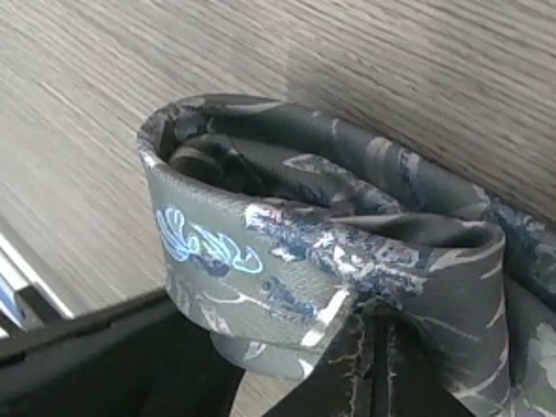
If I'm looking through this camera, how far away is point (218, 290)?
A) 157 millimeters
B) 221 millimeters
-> A) 157 millimeters
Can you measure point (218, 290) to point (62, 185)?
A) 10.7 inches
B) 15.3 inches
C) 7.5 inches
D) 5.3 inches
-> C) 7.5 inches
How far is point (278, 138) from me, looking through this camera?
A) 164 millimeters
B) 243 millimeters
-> A) 164 millimeters
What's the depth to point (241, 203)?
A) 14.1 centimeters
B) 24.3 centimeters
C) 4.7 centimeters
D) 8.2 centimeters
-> A) 14.1 centimeters
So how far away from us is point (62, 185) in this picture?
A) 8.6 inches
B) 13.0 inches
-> B) 13.0 inches
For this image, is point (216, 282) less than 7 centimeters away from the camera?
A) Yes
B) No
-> B) No
